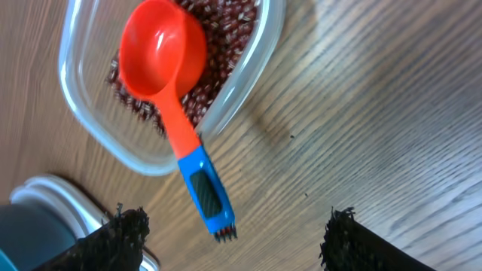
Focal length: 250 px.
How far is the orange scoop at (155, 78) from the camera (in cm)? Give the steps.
Real size ≈ 5.2 cm
Opposite edges: (120, 76), (196, 81)
Size in pixels = √((196 - 120)² + (81 - 76)²) = 76 px
Depth = focal length × real size / size in pixels = 250 × 5.2 / 76 = 17.1 cm
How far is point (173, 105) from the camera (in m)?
0.145
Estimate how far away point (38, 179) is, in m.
0.326
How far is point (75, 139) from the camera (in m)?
0.307
